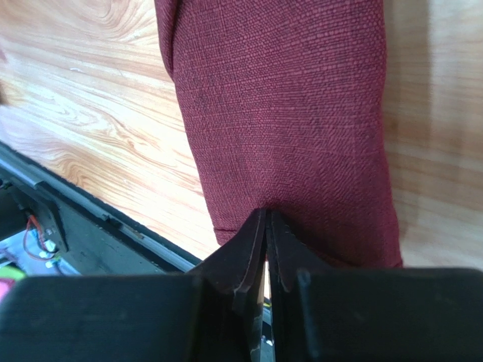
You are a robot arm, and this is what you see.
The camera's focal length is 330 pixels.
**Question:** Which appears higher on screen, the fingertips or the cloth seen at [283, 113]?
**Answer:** the cloth seen at [283, 113]

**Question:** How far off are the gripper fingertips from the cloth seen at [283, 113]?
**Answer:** 6 centimetres

